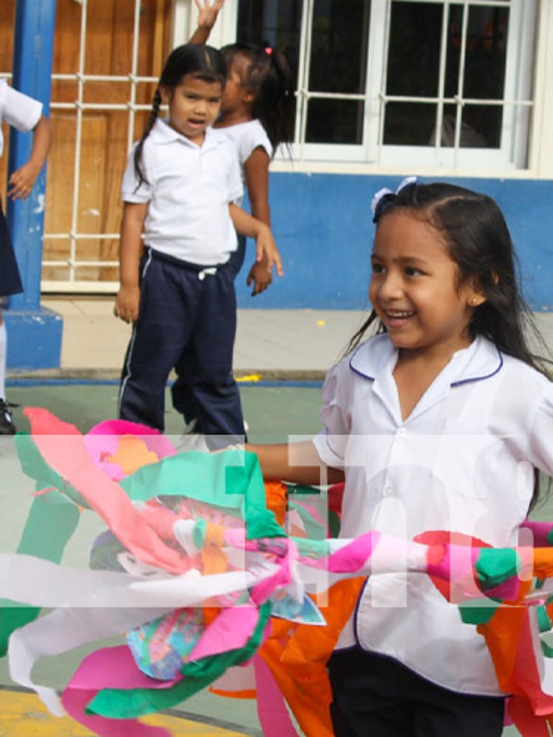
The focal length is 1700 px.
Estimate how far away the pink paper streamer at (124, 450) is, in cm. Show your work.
Edge pixels: (97, 466), (163, 435)
Actual size ≈ 11.7 cm
Size in pixels = √((163 - 97)² + (466 - 435)²) = 73 px
Distance from the camera = focal length · actual size / size in pixels = 1700 · 11.7 / 73 = 272.5 cm
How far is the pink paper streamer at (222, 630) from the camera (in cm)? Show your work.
Edge pixels: (185, 660), (258, 608)
Actual size ≈ 12.4 cm
Size in pixels = √((258 - 185)² + (660 - 608)²) = 90 px
Distance from the camera = focal length · actual size / size in pixels = 1700 · 12.4 / 90 = 234.2 cm
